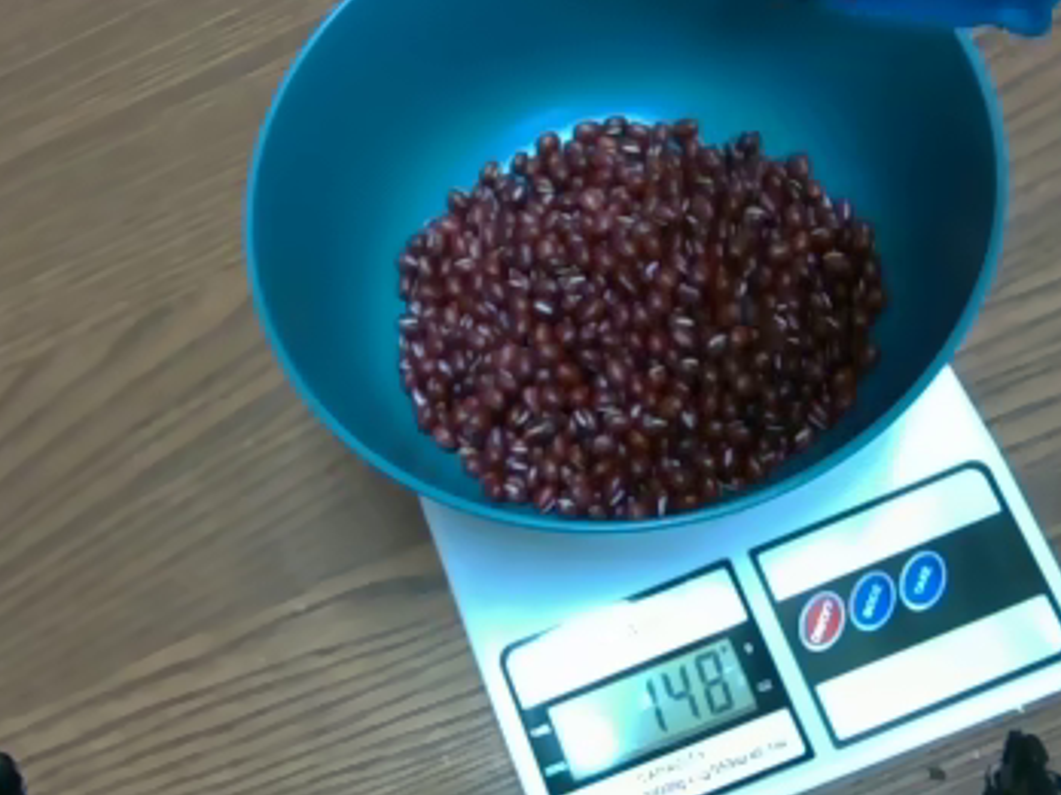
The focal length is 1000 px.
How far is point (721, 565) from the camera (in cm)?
27.0
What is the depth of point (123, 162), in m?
0.372
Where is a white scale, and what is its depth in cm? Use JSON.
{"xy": [730, 656], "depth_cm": 26.4}
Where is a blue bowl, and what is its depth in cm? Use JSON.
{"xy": [547, 19], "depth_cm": 27.4}
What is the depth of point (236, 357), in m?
0.337
